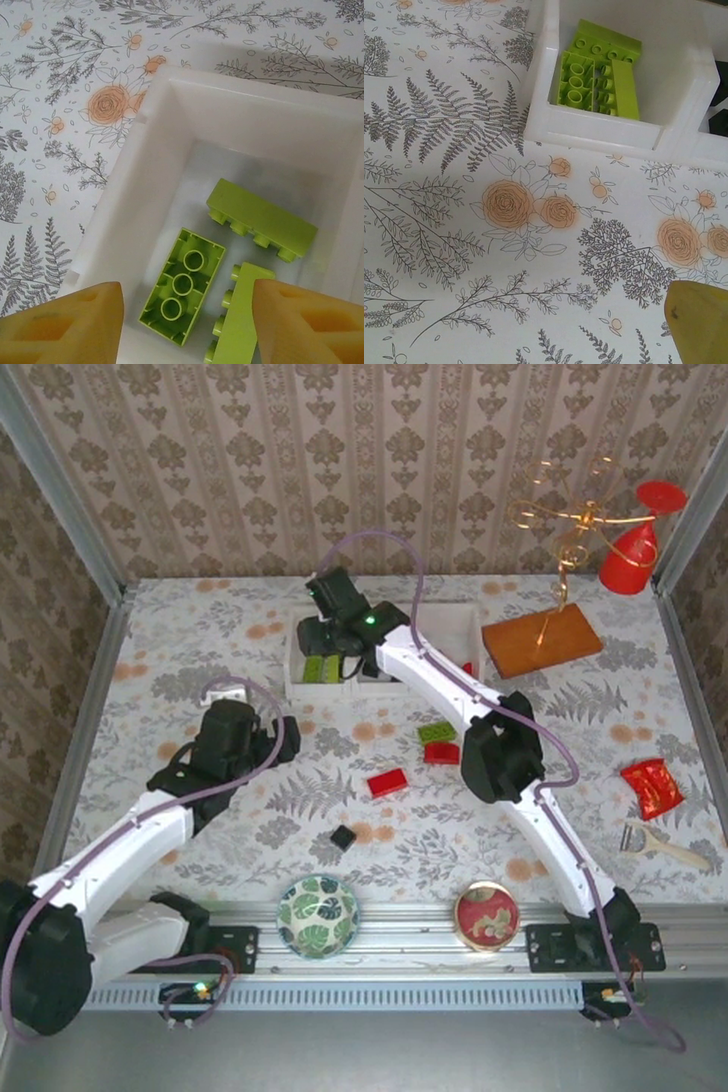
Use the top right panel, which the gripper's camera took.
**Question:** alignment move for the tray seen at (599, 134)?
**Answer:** Right 6.8 centimeters, up 0.7 centimeters.

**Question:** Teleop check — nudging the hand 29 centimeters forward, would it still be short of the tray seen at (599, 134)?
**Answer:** Nope.

